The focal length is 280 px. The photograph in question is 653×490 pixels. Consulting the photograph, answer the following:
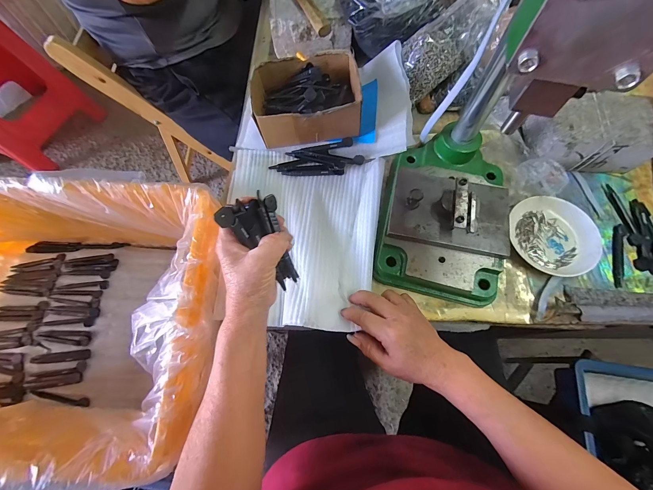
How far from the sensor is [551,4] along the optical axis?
0.149 m

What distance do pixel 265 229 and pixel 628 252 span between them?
490 mm

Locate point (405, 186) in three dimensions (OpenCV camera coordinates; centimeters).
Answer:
(10.8, -8.1, 38.7)

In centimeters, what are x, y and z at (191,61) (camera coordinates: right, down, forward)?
(-29.4, -39.7, 61.3)

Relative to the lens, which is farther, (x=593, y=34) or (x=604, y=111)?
(x=604, y=111)

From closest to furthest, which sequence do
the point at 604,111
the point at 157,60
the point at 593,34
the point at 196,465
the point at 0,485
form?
the point at 593,34
the point at 196,465
the point at 0,485
the point at 604,111
the point at 157,60

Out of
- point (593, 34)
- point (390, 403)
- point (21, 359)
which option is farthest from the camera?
point (390, 403)

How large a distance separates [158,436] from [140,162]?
1074mm

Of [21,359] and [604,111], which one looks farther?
[21,359]

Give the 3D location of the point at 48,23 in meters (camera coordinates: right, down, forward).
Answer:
(-1.059, -0.843, 1.078)

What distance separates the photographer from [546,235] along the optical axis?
404mm

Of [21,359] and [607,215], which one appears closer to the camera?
[607,215]

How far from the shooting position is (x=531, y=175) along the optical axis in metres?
0.409

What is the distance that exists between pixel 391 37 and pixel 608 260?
18.33 inches

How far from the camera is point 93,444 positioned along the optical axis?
0.301 meters

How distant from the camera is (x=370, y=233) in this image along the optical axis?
1.304 ft

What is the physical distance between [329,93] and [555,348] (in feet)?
3.011

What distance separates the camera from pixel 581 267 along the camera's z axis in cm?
37.3

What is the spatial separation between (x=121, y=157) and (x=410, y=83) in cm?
110.4

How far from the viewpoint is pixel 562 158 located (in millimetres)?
416

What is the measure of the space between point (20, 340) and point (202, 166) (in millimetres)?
752

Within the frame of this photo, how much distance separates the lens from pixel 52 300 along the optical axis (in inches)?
20.69

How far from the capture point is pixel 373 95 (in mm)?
476
